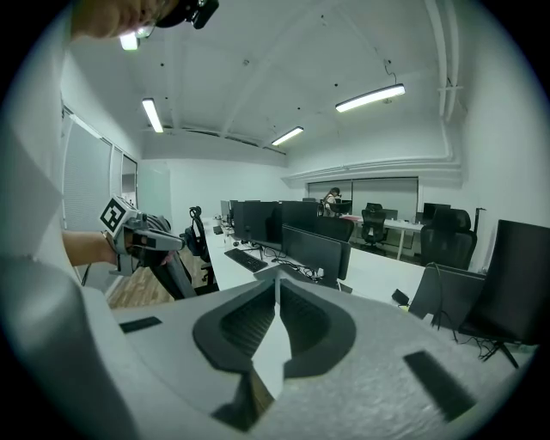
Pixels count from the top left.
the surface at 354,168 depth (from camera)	9.4 feet
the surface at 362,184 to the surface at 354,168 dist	2.2 feet
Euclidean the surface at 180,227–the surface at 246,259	11.5 feet
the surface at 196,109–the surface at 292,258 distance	13.4 feet
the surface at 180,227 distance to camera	10.9 feet
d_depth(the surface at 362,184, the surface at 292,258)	7.3 feet
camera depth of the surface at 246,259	3.3 feet
